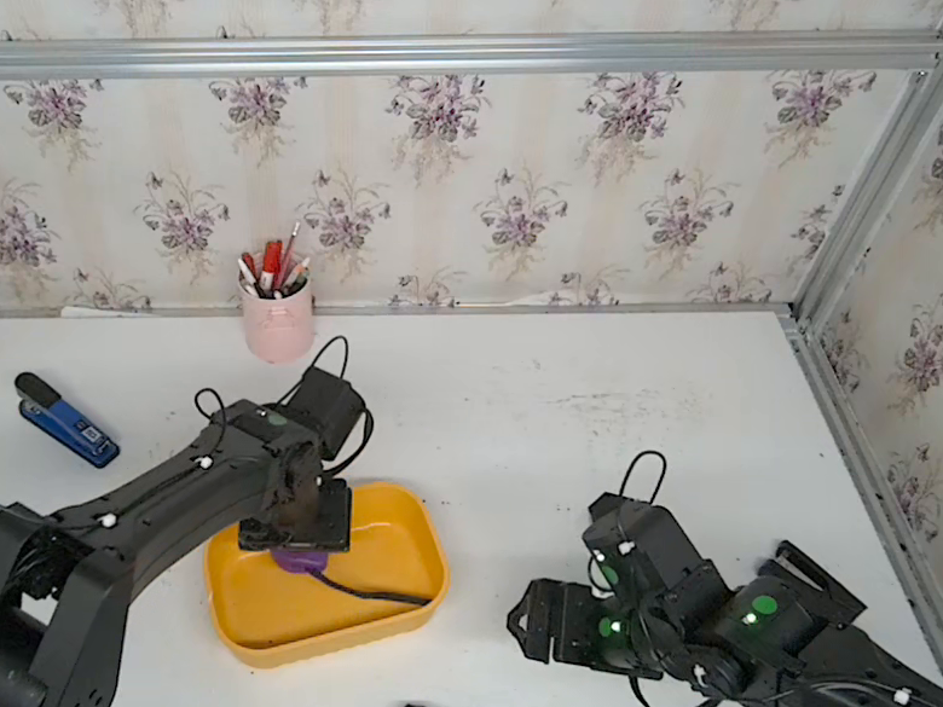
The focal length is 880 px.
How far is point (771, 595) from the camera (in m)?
0.584
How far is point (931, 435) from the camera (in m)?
1.043
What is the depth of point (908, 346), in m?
1.077
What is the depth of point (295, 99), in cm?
103.3
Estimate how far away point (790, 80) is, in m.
1.023
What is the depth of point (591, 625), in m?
0.714
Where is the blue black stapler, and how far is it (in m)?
(41, 405), 1.068 m
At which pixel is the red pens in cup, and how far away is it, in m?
(276, 276), 1.140 m
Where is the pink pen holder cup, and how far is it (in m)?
(279, 328), 1.121 m
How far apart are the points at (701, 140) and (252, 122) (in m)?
0.547
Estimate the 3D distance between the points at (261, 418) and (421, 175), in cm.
53.8
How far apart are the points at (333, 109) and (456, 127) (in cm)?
15.1
